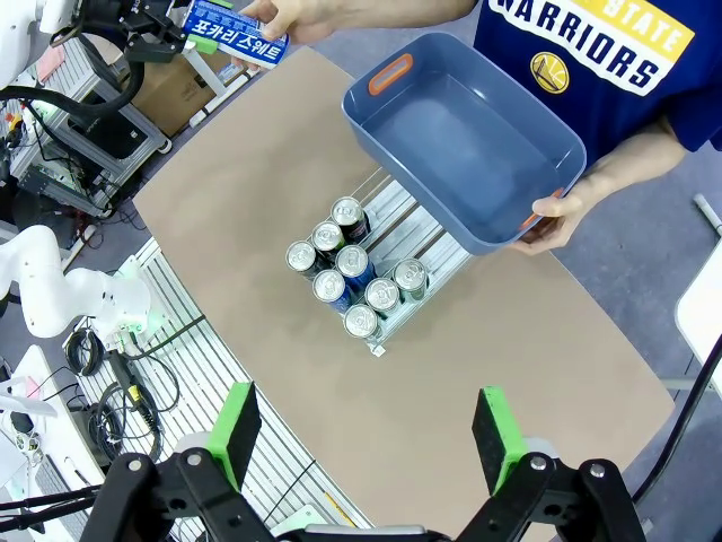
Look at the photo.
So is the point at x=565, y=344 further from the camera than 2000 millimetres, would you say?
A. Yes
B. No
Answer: B. No
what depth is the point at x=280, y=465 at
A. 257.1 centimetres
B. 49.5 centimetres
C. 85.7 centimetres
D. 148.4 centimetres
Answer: C. 85.7 centimetres
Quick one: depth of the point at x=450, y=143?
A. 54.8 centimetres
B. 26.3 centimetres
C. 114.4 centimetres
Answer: A. 54.8 centimetres
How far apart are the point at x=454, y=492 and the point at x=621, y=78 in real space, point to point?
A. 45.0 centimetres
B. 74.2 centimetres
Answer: B. 74.2 centimetres
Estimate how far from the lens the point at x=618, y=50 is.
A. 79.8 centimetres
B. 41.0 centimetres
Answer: B. 41.0 centimetres
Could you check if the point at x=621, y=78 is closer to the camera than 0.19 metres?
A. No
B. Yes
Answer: A. No
